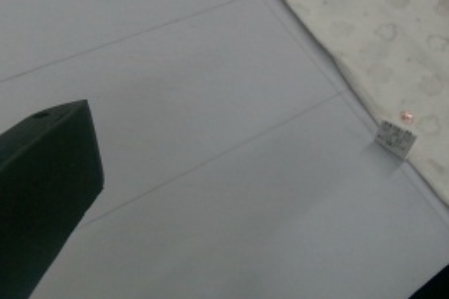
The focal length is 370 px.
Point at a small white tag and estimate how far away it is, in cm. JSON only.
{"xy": [395, 137], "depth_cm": 19.5}
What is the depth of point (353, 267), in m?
0.17
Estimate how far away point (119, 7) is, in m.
0.23
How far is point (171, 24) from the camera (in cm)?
22.5
